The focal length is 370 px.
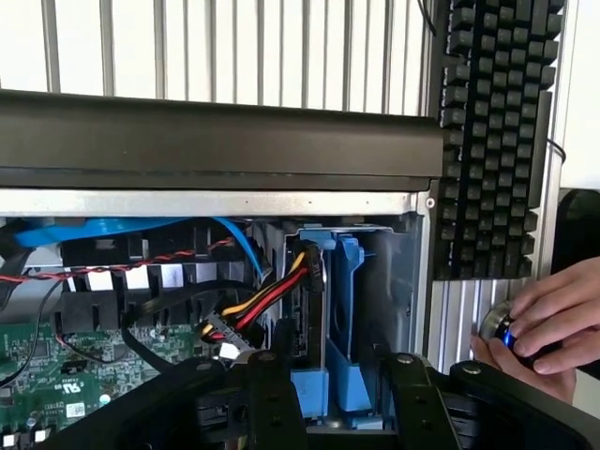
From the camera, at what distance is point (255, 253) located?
232mm

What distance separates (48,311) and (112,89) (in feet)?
0.608

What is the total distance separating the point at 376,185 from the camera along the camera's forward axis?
0.571ft

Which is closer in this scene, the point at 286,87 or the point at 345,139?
the point at 345,139

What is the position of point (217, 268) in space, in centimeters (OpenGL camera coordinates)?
(-5.2, -2.5, -23.3)

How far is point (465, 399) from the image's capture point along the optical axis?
100 millimetres

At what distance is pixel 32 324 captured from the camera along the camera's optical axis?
285 mm

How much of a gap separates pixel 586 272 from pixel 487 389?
0.352 m

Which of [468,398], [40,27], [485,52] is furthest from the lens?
[485,52]

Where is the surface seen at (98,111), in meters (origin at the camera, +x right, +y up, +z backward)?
(-0.080, 0.047, -0.145)

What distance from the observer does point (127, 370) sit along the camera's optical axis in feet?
1.004

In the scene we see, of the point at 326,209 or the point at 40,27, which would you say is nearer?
the point at 326,209

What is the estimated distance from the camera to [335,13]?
0.333 m

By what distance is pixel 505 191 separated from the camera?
0.360 meters

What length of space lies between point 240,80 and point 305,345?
0.772 feet

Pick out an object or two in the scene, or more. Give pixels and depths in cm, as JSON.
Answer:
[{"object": "black keyboard", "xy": [492, 141], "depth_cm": 34.3}, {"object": "disk", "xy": [322, 300], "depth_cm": 19.6}]

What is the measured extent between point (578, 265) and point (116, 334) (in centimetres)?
44.1

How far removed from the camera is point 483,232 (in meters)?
0.357
